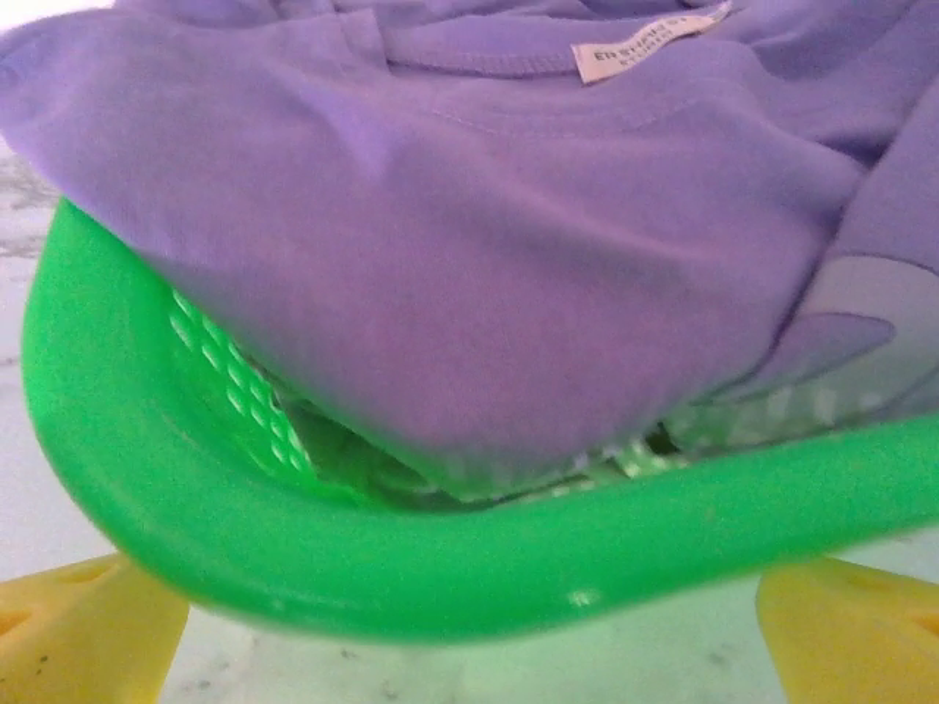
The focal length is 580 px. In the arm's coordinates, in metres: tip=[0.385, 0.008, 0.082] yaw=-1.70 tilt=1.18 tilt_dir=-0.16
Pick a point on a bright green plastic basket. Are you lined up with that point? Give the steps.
Bright green plastic basket: pixel (165, 436)
Spot straight below the gripper: (473, 579)
Offset right in the picture ≈ -0.043 m
Offset up in the picture ≈ 0.008 m
Picture right, in the arm's axes = (cos(yaw), sin(yaw)) = (cos(-1.70), sin(-1.70)) = (-0.129, -0.992)
Picture up, in the arm's axes = (-sin(yaw), cos(yaw)) = (0.992, -0.129)
Move = offset right × picture right + offset up × picture up = -0.043 × (-0.129, -0.992) + 0.008 × (0.992, -0.129) = (0.013, 0.042) m
New position = tip + move = (0.385, 0.008) + (0.013, 0.042) = (0.398, 0.050) m
Distance to move = √(0.013² + 0.042²) = 0.044 m
Lined up (within 0.02 m)? 0.044 ≥ 0.02, so no
